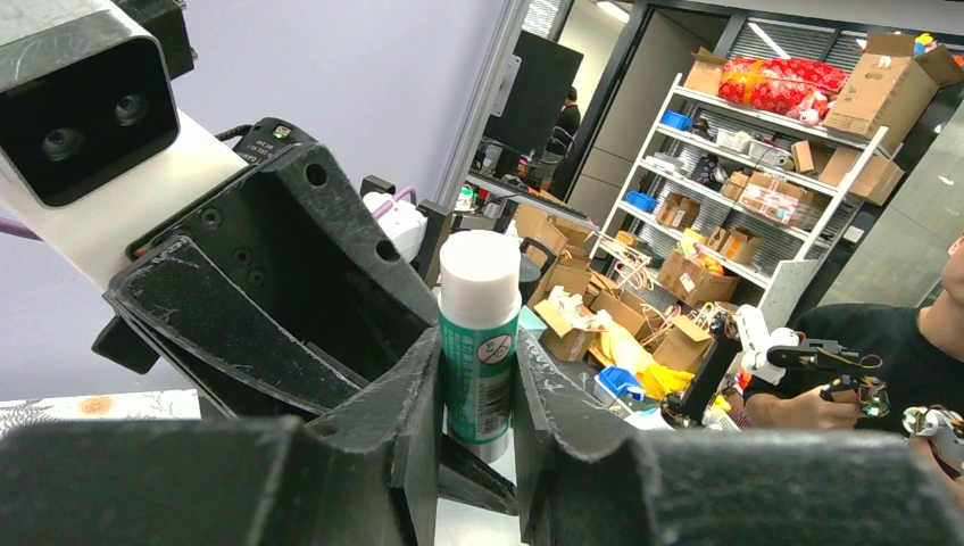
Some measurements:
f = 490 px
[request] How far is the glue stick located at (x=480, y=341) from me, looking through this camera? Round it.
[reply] Approx. 11 centimetres.
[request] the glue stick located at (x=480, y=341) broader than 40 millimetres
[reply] No.
